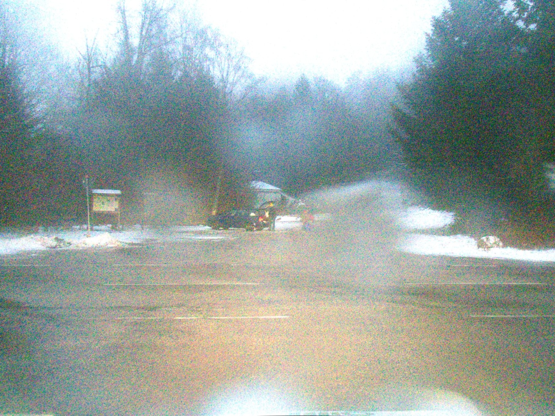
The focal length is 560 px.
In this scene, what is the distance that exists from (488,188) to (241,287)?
29.3 metres

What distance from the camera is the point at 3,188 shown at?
2599cm

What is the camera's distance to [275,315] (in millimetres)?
7869

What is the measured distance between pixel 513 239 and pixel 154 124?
21.3m

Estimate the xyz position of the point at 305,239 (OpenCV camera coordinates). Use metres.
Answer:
(1.41, 1.52, 27.97)

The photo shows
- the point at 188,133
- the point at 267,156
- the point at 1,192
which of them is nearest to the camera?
the point at 1,192

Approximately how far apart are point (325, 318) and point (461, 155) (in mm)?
32896

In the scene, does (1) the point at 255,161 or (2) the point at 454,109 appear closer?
(2) the point at 454,109

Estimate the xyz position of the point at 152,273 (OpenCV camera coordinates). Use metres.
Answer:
(-2.76, 1.37, 12.47)

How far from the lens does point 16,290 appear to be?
9.89m

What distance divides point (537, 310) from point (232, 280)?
5.65m

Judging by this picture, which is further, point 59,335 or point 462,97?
point 462,97

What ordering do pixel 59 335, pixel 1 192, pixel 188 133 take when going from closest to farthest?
pixel 59 335
pixel 1 192
pixel 188 133

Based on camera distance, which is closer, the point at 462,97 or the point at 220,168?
the point at 462,97

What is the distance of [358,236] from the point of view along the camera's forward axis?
31836 millimetres

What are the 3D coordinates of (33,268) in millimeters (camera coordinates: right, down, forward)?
(-6034, 1432, 14154)

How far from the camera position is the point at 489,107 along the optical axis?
35527mm

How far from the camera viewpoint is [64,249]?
20.2m

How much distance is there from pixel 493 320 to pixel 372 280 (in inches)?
158

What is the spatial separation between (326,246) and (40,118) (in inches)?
556

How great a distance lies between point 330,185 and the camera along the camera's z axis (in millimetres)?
68955

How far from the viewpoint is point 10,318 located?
7.77 m

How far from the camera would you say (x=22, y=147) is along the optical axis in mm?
26015
